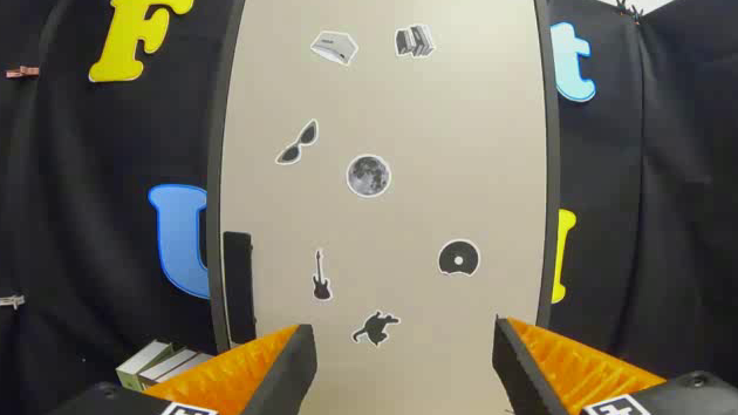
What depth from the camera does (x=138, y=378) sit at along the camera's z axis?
50.2cm

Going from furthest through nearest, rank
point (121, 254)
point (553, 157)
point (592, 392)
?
1. point (121, 254)
2. point (553, 157)
3. point (592, 392)

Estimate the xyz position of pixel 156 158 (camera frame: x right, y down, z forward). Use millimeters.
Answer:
(-518, -117, 825)

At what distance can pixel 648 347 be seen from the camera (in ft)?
2.744

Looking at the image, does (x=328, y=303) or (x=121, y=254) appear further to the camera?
(x=121, y=254)

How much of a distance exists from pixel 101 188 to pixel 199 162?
0.287 meters

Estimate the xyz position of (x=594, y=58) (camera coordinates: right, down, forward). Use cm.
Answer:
(62.5, -46.2, 85.7)

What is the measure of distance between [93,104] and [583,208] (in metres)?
1.333

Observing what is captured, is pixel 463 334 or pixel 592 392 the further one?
pixel 463 334

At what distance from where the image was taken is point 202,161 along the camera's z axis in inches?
33.09

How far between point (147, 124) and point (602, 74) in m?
1.218

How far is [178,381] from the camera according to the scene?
0.100 m

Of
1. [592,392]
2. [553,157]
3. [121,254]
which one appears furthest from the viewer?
[121,254]

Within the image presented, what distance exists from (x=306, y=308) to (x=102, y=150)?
30.80 inches

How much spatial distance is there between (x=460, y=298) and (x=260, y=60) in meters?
0.366

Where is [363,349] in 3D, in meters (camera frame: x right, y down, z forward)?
(-0.009, 0.179, 0.395)

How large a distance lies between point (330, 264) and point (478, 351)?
0.196 meters

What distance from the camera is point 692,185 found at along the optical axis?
75.7cm

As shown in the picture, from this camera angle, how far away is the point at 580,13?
2.793 ft

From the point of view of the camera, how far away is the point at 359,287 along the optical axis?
0.391 metres

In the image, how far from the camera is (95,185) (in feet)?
2.591

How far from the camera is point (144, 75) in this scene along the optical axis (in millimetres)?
821

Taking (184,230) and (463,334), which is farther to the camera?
(184,230)
